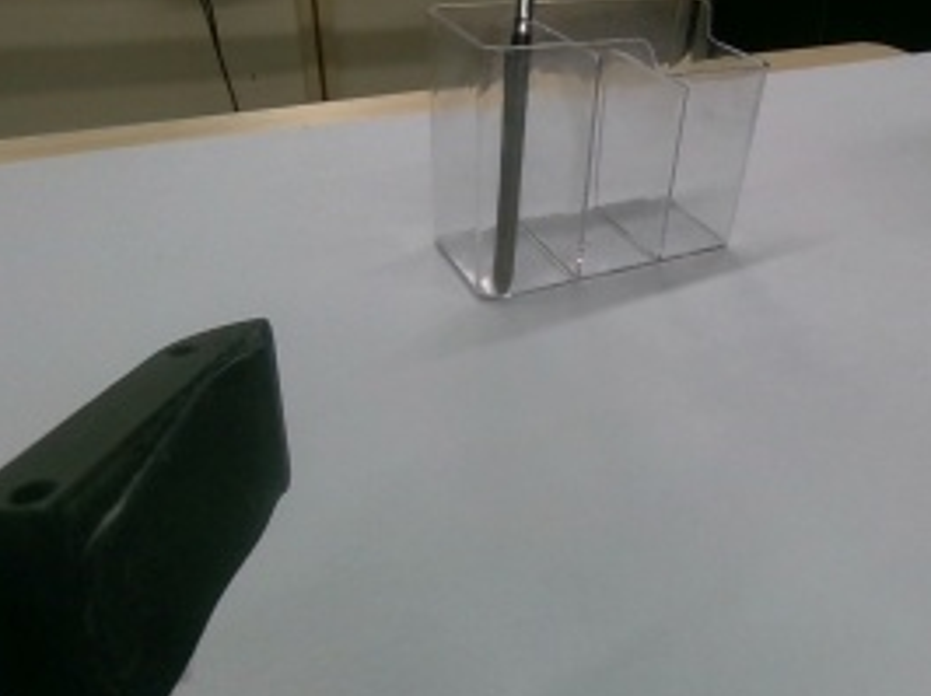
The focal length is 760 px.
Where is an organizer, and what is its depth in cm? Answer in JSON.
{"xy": [642, 92], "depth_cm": 28.2}
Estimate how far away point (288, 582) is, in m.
0.191
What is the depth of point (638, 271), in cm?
33.0
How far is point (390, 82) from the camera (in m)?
1.589
